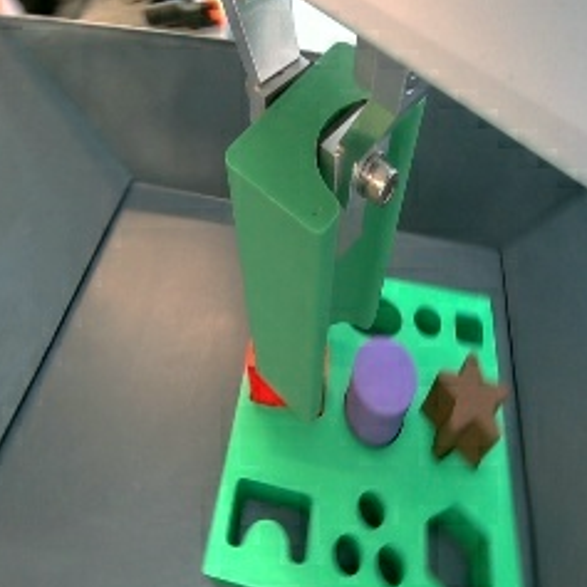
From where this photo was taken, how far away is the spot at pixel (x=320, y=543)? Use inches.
It's about 11.5 in away.
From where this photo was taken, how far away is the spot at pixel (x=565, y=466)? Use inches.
It's about 13.1 in away.
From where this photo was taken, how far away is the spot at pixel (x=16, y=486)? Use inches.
It's about 14.1 in away.
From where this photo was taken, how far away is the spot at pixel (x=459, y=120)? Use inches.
It's about 16.3 in away.
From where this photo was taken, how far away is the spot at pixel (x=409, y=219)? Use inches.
It's about 19.0 in away.
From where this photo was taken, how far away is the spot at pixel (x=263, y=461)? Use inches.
It's about 12.6 in away.
